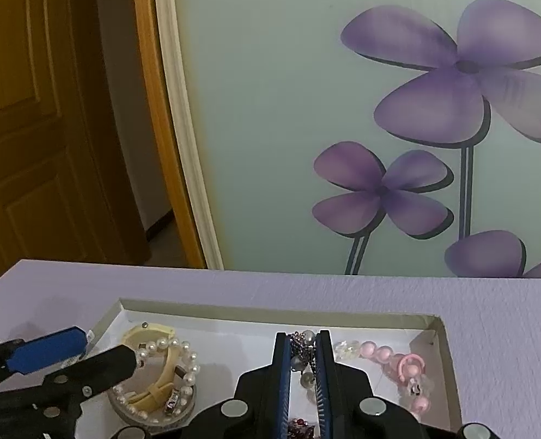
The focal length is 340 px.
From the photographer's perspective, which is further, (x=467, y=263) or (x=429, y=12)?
(x=467, y=263)

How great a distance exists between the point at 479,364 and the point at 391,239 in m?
0.469

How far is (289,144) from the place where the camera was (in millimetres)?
630

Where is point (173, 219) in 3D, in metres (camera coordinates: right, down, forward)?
(-0.746, -0.011, 2.518)

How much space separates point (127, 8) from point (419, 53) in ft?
6.829

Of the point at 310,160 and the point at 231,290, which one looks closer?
the point at 231,290

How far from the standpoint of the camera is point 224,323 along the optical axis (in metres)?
0.276

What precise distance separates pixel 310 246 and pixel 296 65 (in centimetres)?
37.6

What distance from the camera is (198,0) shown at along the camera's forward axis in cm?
54.1

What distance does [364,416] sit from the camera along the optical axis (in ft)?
0.223

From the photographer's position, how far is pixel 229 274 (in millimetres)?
365

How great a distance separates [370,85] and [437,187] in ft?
0.753

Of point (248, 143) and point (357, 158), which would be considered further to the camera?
point (248, 143)

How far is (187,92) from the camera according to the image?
0.634m

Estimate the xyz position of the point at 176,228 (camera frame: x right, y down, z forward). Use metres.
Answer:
(-0.705, 0.055, 2.450)

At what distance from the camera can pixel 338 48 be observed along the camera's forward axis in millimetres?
524

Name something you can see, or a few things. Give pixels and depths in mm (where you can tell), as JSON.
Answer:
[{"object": "tray", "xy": [445, 373], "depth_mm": 184}, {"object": "pendant", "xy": [307, 368]}, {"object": "wooden door", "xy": [10, 123]}]

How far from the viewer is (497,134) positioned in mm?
498
